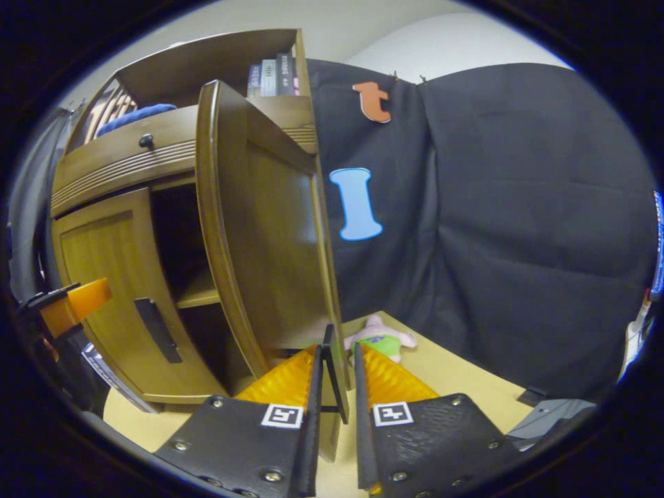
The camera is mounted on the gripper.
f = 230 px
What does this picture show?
A gripper with orange-padded fingers reaches toward the handle of an open wooden cabinet door, with black curtains and a plush toy nearby.

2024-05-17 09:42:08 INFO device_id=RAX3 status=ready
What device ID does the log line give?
RAX3

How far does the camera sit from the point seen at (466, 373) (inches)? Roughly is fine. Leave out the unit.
17

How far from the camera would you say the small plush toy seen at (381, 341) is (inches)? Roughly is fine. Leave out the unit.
22

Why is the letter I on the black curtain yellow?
It isn't yellow; it's light blue.

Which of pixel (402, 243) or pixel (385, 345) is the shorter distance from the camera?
pixel (385, 345)

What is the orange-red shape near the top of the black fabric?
It is a cutout of the letter t.

